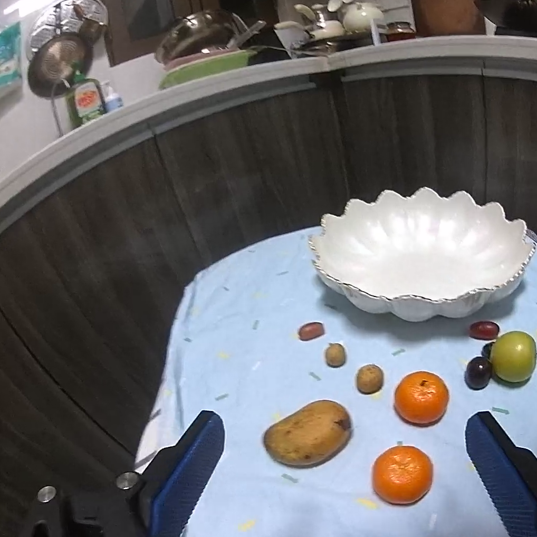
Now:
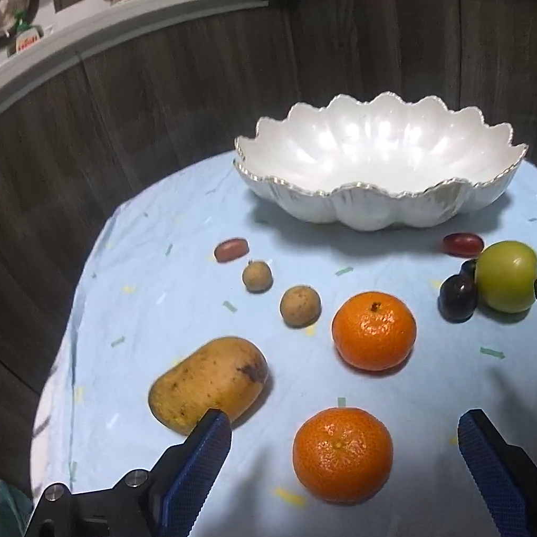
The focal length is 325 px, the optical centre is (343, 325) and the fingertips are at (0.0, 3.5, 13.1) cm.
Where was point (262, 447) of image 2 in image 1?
[347, 472]
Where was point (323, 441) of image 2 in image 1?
[393, 465]
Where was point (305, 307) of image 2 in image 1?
[374, 380]
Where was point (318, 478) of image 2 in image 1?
[389, 486]
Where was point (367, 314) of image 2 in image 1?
[418, 387]
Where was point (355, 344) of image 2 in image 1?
[409, 407]
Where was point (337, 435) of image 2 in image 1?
[401, 461]
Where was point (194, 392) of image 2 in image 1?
[305, 436]
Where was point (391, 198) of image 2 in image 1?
[433, 303]
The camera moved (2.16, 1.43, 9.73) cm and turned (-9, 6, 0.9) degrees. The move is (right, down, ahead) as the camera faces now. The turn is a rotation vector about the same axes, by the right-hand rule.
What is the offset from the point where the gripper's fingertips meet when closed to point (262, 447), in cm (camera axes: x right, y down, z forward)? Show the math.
In image 1: (347, 472)
Lens distortion: too large to triangulate
Depth ≈ 16.2 cm
Right of the camera ≈ -4.3 cm
Down from the camera ≈ 6.5 cm
From the fingertips = (right, down, depth) - fingertips = (-4.3, 6.5, 16.2) - (0.0, 3.5, 13.1) = (-4.3, 3.0, 3.1) cm
Would the fingertips close on that exact spot? no
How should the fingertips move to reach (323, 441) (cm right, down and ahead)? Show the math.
In image 1: (393, 465)
Lens distortion: too large to triangulate
Depth ≈ 12.9 cm
Right of the camera ≈ -0.8 cm
Down from the camera ≈ 4.8 cm
From the fingertips = (right, down, depth) - fingertips = (-0.8, 4.8, 12.9) - (0.0, 3.5, 13.1) = (-0.8, 1.3, -0.2) cm
Would the fingertips close on that exact spot? maybe
